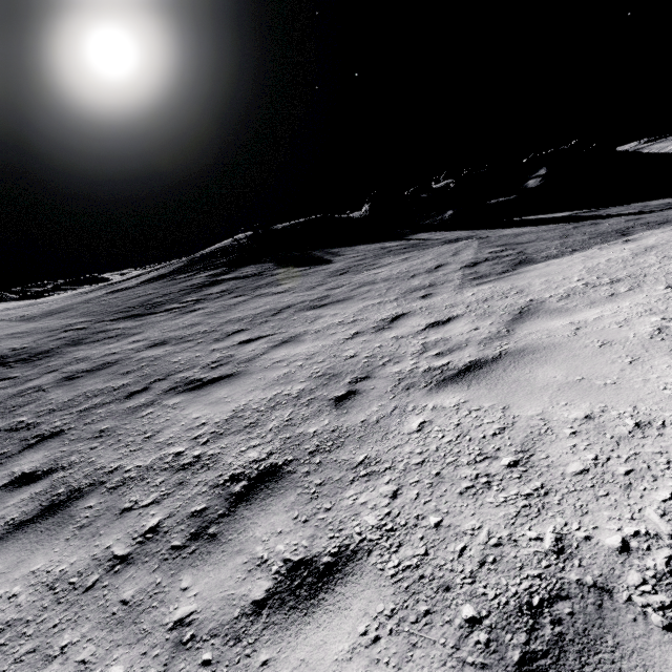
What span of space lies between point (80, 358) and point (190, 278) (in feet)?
34.7

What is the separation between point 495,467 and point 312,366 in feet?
10.3

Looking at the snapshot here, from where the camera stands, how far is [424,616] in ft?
5.05

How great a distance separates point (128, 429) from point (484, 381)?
4575 millimetres

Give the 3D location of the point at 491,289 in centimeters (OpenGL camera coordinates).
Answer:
(286, 86, -616)

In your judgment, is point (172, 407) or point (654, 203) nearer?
point (172, 407)

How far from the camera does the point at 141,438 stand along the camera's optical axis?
4.26 meters

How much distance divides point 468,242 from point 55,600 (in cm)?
1271

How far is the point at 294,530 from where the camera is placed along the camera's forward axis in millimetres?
2307

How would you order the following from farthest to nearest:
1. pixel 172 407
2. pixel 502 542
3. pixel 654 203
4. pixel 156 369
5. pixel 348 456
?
1. pixel 654 203
2. pixel 156 369
3. pixel 172 407
4. pixel 348 456
5. pixel 502 542

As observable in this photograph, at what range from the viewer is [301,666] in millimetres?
1548

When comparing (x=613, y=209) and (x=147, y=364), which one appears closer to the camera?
(x=147, y=364)

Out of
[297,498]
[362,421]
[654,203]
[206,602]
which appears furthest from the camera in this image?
[654,203]

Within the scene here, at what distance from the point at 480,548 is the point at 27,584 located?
10.5ft

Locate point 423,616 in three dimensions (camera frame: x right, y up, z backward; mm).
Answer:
(402, -1288, -1541)

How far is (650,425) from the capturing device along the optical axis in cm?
201

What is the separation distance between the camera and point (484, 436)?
247 cm

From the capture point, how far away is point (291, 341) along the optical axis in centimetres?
654

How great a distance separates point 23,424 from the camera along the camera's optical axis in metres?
5.52

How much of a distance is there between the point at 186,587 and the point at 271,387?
8.74ft

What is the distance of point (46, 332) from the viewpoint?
41.1 feet

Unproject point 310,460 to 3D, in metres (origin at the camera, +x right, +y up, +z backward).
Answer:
(-0.23, -1.09, -2.95)

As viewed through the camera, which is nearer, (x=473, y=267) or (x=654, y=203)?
(x=473, y=267)
